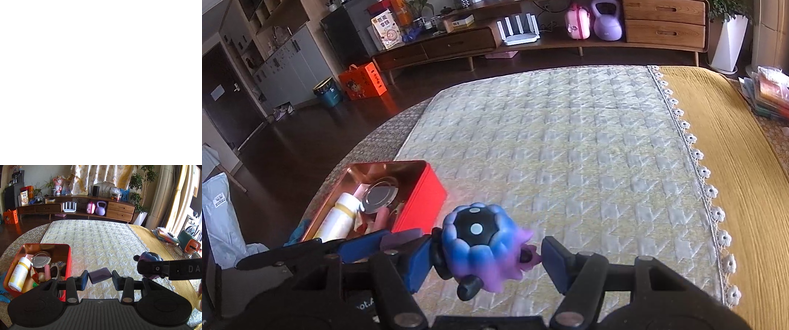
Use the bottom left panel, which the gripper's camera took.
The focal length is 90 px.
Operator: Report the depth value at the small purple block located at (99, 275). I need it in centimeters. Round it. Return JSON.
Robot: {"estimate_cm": 14}
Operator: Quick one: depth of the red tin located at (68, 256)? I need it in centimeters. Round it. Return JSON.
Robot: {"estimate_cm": 25}
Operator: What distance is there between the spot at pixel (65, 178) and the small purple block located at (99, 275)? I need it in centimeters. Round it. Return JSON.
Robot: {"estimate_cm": 193}
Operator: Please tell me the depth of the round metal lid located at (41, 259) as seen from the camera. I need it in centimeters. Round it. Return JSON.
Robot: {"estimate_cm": 26}
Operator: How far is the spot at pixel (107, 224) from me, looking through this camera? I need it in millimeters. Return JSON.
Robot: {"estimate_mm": 606}
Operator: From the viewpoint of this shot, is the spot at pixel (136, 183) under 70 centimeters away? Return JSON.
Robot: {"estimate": false}
